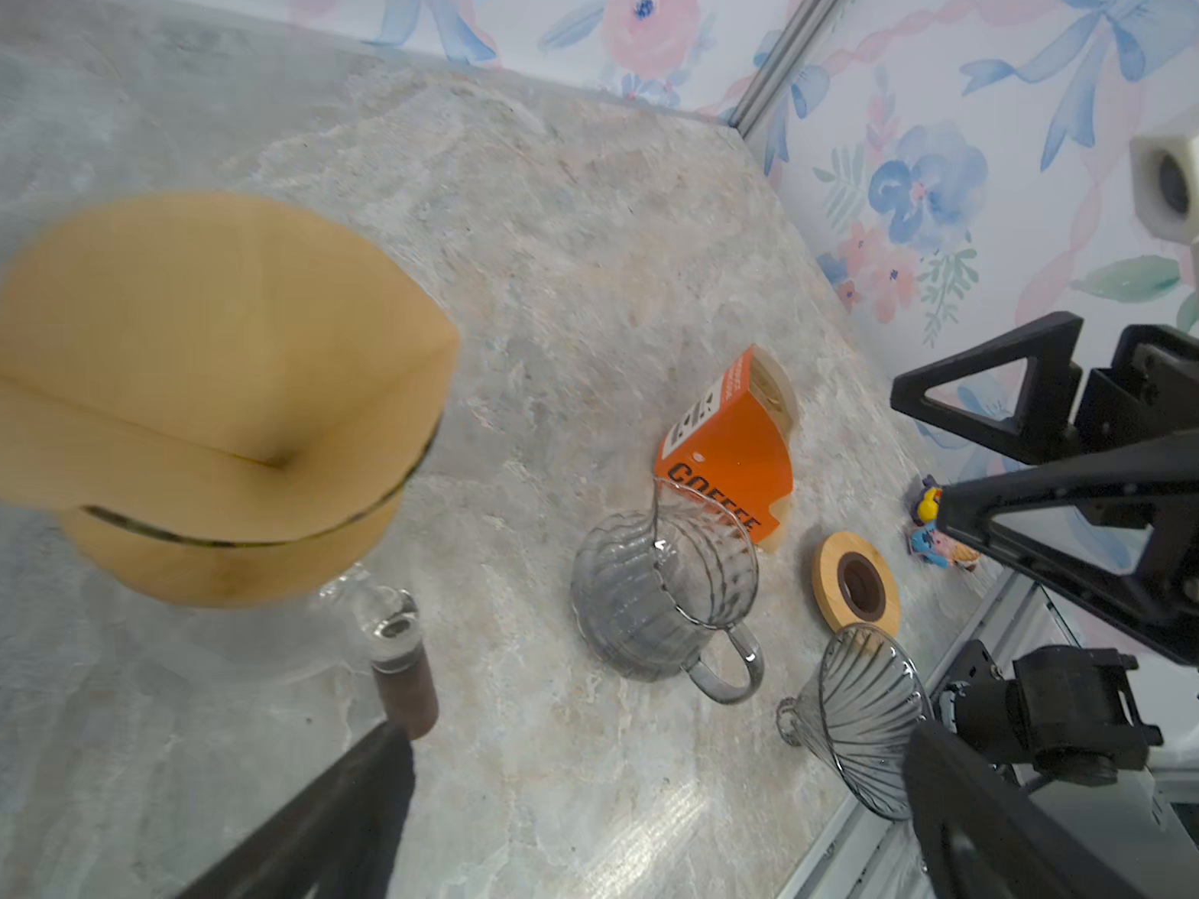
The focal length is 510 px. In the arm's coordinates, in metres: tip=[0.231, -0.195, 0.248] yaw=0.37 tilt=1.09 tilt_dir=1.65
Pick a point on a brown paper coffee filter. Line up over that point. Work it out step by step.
Brown paper coffee filter: pixel (197, 355)
Spot straight below the gripper: (436, 777)
Error right in the image: about -0.116 m
Error up in the image: about 0.100 m
Image right, in the arm's axes = (cos(yaw), sin(yaw)) = (cos(0.37), sin(0.37)) = (0.932, 0.362)
Image up, in the arm's axes = (-sin(yaw), cos(yaw)) = (-0.362, 0.932)
Move = error right * image right + error up * image up = -0.116 * (0.932, 0.362) + 0.100 * (-0.362, 0.932) = (-0.144, 0.051) m
Goal = tip + move = (0.231, -0.195) + (-0.144, 0.051) = (0.087, -0.144) m
Distance to move = sqrt((-0.144)^2 + 0.051^2) = 0.153 m
Lined up to begin with (within 0.02 m)? 0.153 >= 0.02, so no
